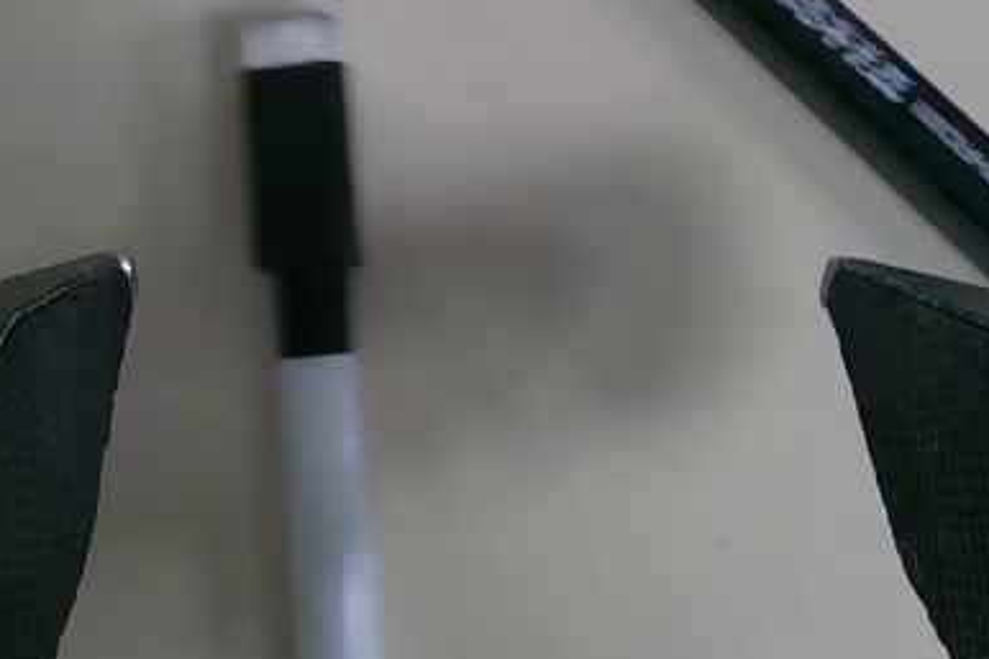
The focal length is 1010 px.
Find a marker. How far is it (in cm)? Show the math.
Pixel: (933, 152)
Opposite edges: (815, 107), (878, 36)
Size in the image = √((878 − 815)² + (107 − 36)²) = 95 px
Real size ≈ 1.1 cm
Depth = focal length × real size ÷ size in the image = 1010 × 1.1 ÷ 95 = 11.7 cm
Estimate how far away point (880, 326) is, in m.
0.09
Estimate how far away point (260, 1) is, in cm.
12.6
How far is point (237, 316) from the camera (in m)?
0.12
